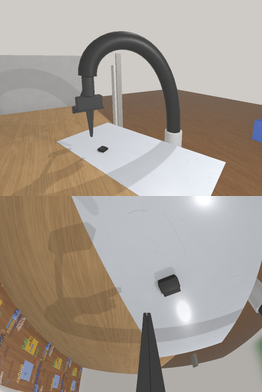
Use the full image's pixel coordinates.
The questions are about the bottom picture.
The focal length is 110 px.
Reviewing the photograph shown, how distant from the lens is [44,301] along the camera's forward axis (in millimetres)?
248

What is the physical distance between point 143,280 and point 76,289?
13.5 cm

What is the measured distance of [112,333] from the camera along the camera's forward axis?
324mm

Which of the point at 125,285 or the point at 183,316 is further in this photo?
the point at 183,316

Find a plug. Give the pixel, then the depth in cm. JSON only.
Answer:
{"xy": [169, 285], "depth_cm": 18.0}

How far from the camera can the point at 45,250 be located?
0.509ft

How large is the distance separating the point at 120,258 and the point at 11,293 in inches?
16.43

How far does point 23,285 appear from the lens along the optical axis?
0.712 ft

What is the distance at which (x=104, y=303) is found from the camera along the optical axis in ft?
0.776

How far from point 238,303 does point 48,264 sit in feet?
1.533

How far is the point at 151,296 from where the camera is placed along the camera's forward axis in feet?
0.699

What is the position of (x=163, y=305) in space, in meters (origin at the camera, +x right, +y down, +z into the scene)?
(0.069, 0.024, 0.228)

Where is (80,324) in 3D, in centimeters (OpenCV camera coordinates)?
(-15.1, 8.9, 30.4)

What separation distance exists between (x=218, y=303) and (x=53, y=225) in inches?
14.67

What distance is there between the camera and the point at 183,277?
0.179 meters

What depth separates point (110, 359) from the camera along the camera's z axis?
0.544 meters

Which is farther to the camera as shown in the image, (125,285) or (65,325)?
(65,325)

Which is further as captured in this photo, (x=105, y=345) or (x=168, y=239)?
(x=105, y=345)
